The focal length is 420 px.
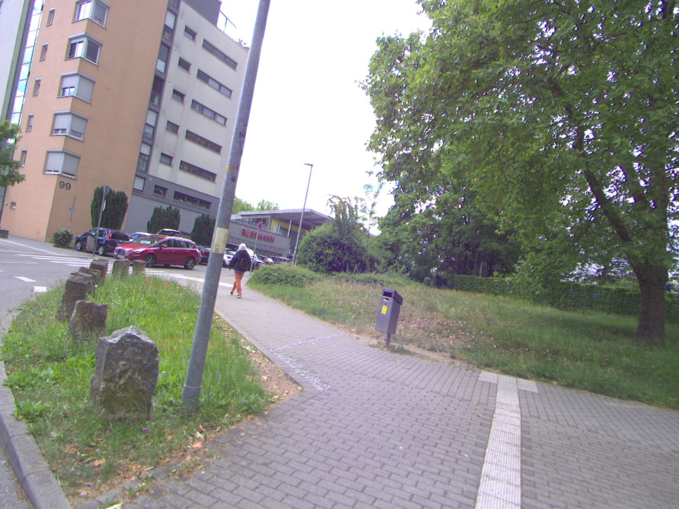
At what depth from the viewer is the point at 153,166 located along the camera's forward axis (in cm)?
3596

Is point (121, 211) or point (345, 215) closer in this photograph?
point (345, 215)

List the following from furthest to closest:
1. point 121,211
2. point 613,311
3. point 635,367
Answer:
point 121,211
point 613,311
point 635,367

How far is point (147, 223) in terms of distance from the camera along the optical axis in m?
36.0

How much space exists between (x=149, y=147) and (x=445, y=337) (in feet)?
108

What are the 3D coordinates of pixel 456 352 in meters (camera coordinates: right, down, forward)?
(2.45, 1.98, 8.66)

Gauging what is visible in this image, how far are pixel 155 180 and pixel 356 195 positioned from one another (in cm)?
1982

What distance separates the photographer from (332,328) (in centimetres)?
1003

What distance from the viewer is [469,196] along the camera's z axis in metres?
35.5

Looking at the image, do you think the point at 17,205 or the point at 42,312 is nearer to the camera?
the point at 42,312

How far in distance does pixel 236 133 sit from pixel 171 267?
70.1 ft

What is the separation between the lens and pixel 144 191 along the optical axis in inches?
1400

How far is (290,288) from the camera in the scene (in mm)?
16621

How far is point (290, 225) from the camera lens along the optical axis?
5295cm

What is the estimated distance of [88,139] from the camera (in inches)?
1234

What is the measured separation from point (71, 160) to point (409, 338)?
101 ft

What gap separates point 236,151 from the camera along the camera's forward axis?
369 centimetres

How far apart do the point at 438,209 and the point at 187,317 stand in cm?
2286

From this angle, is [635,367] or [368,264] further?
[368,264]

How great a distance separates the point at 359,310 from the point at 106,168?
28131mm

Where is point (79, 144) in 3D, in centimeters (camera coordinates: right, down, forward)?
(-1876, -768, 3093)

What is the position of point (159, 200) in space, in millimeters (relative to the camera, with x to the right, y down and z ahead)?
(-15572, -4487, 36780)

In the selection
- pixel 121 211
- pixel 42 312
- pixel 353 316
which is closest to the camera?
pixel 42 312
